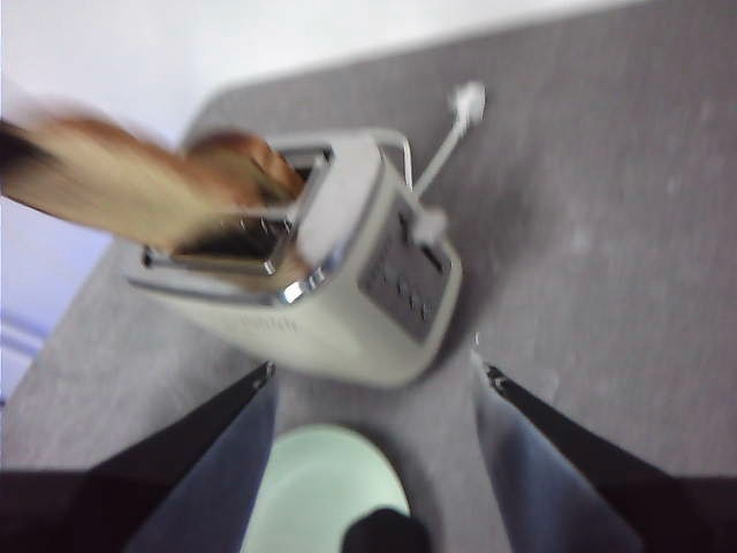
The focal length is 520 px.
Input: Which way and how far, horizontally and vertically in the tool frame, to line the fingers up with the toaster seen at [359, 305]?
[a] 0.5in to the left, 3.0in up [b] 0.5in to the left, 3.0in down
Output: [b] 0.5in to the left, 3.0in down
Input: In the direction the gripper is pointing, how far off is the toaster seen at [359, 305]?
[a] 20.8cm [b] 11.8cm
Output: [a] 20.8cm
